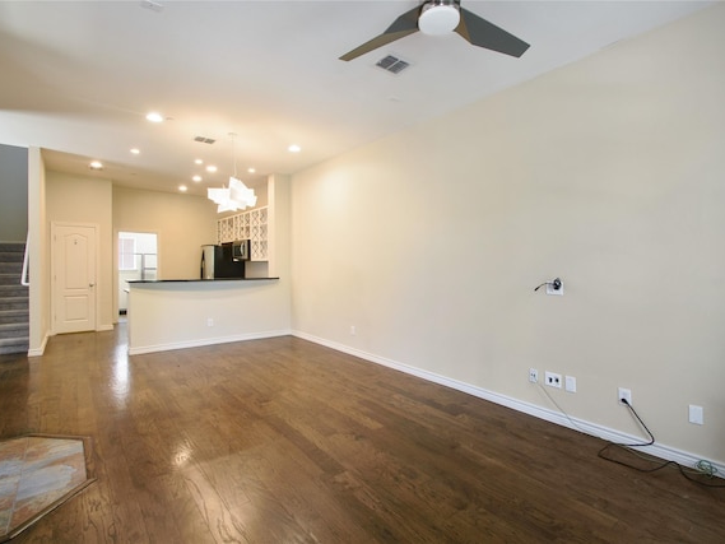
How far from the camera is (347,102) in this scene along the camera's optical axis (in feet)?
11.7

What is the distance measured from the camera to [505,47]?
219 cm

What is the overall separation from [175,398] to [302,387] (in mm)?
1221

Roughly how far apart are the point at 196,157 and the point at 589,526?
19.4ft

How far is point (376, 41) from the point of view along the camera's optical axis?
2.08 meters

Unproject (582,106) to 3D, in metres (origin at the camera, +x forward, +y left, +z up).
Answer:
(2.85, -1.72, 1.29)

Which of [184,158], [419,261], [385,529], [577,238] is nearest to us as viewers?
[385,529]

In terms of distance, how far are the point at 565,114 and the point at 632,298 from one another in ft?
5.05

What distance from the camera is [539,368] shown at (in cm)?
311

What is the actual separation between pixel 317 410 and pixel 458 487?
1.42m

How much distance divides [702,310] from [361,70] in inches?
117

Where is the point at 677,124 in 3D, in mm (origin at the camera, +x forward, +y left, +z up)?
(2434, -2083, 979)

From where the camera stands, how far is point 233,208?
4.53 meters

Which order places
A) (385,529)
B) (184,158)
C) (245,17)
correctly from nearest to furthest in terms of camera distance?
(385,529), (245,17), (184,158)

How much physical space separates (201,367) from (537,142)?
172 inches

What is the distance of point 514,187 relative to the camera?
3.27m

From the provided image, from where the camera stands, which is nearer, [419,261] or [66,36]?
[66,36]

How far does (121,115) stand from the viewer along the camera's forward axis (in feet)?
12.6

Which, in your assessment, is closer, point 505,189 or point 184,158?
point 505,189

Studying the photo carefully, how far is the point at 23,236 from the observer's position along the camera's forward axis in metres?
7.19

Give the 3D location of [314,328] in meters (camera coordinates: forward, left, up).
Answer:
(5.93, 0.81, -0.93)

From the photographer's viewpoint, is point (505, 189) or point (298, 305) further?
point (298, 305)

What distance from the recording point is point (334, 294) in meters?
5.47
